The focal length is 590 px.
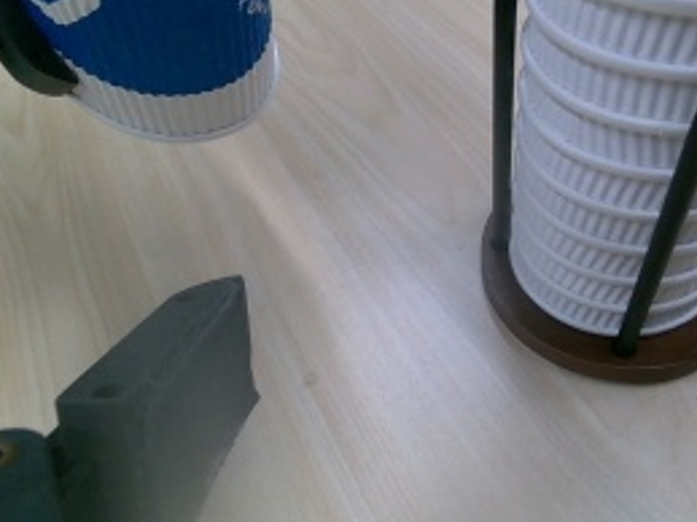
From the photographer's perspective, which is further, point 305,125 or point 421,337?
point 305,125

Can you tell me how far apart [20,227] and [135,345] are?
27.3 cm

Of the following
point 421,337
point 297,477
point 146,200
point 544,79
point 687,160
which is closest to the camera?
point 687,160

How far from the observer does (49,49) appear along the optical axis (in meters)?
0.18

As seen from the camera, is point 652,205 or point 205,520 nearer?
point 652,205

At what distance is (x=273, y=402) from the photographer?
0.22 meters

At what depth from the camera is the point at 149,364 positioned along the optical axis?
2.90 inches

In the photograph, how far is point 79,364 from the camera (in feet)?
0.82

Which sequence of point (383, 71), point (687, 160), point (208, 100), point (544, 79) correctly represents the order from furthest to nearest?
1. point (383, 71)
2. point (208, 100)
3. point (544, 79)
4. point (687, 160)

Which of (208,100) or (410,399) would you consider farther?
(410,399)

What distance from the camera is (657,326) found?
19.2 cm

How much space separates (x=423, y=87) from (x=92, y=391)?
0.957 ft

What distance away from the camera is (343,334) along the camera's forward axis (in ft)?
0.78

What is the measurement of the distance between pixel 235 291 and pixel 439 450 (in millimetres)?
133

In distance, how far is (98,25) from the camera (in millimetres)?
158

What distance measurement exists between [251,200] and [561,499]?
19.4cm

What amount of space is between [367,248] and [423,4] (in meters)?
0.21

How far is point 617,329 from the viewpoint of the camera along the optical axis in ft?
0.64

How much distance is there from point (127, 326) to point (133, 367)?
0.20m

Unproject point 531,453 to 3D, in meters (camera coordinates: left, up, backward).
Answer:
(-0.063, -0.066, -0.192)

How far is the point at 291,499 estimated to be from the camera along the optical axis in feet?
0.66

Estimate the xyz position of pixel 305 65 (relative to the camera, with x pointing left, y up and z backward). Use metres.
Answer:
(0.025, 0.118, -0.362)

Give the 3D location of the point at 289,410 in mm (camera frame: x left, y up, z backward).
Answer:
(21, -55, -220)
